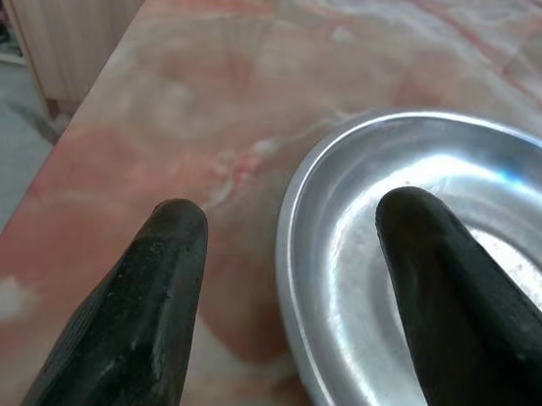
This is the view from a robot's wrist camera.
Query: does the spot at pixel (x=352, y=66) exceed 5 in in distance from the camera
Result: Yep
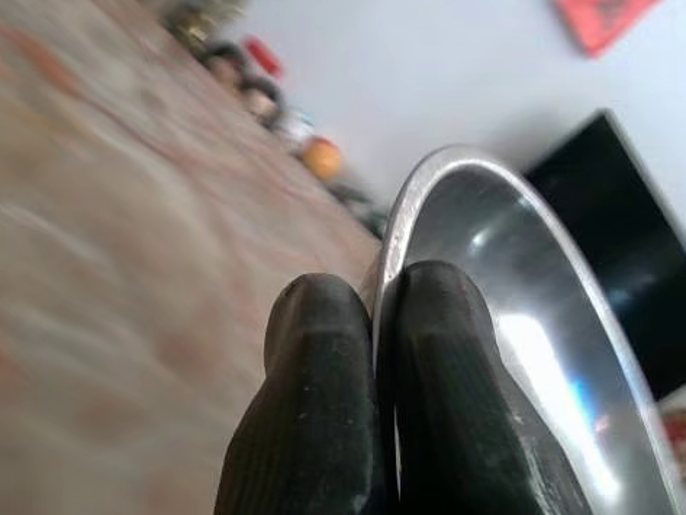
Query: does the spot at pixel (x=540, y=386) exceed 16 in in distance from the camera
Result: Nope
